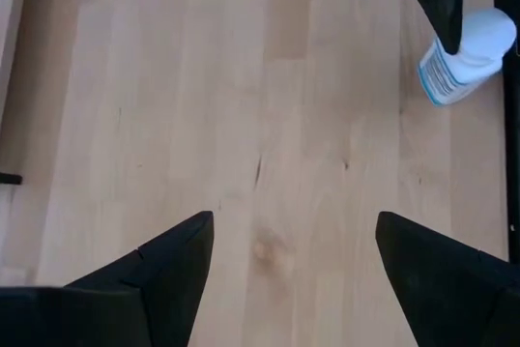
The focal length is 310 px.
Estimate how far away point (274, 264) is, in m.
0.306
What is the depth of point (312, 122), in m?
0.319
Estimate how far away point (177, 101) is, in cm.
34.5
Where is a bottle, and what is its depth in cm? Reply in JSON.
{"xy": [452, 72], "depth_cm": 25.3}
